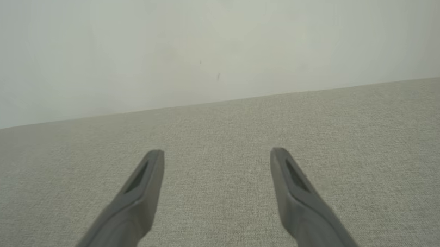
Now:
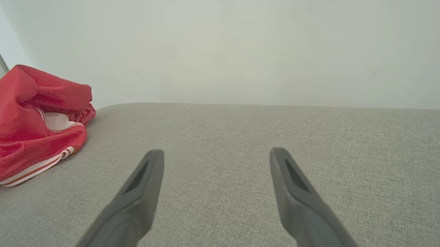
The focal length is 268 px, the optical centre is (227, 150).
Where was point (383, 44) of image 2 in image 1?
[218, 57]
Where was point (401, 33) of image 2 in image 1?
[229, 48]
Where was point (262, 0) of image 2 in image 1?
[116, 25]
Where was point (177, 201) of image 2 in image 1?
[32, 201]
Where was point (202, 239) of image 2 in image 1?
[52, 222]
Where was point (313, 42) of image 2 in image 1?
[166, 58]
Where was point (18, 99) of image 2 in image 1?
out of view
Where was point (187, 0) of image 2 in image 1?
[45, 25]
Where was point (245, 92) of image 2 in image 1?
[118, 106]
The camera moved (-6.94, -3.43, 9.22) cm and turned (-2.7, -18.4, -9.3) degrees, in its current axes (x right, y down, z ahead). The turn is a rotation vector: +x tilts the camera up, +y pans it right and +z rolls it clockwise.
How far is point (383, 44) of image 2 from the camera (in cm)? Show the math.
Match in image 1: (218, 57)
Lens distortion: small
Without the rotation = (218, 57) rotated by (2.7, 18.4, 9.3) degrees = (324, 44)
Shift in x = 324 − 383 = -59 px
Pixels from centre = 324 − 227 = 97 px
Depth = (focal length × move right − pixels from centre × move ahead) ÷ shift = (268 × (-6.94) − 97 × 9.22) ÷ (-59) = (-1859.92 − 894.34) ÷ (-59) = -2754.26 ÷ (-59) = 46.7 cm
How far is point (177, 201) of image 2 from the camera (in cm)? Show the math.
Match in image 1: (32, 201)
Lens distortion: small
Without the rotation = (32, 201) rotated by (2.7, 18.4, 9.3) degrees = (139, 160)
Shift in y = 160 − 201 = -41 px
Pixels from centre = 160 − 150 = 10 px
Depth = (focal length × move down − pixels from centre × move ahead) ÷ shift = (268 × (-3.43) − 10 × 9.22) ÷ (-41) = (-919.24 − 92.2) ÷ (-41) = -1011.44 ÷ (-41) = 24.7 cm
